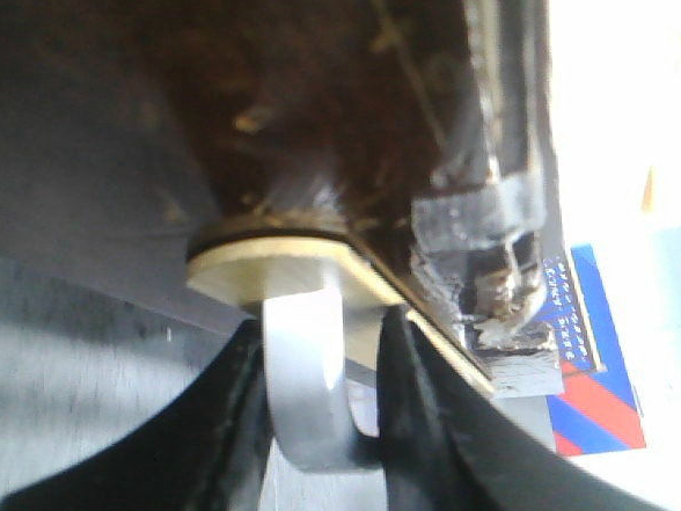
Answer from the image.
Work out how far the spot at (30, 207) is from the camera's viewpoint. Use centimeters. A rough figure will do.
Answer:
around 8cm
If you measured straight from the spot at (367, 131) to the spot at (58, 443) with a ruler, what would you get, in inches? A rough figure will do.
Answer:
around 9in
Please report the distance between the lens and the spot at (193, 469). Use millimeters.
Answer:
around 64mm
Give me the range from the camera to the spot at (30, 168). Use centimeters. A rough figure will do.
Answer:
around 7cm
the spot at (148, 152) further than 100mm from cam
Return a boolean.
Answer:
false
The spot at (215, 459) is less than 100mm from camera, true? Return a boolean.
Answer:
true
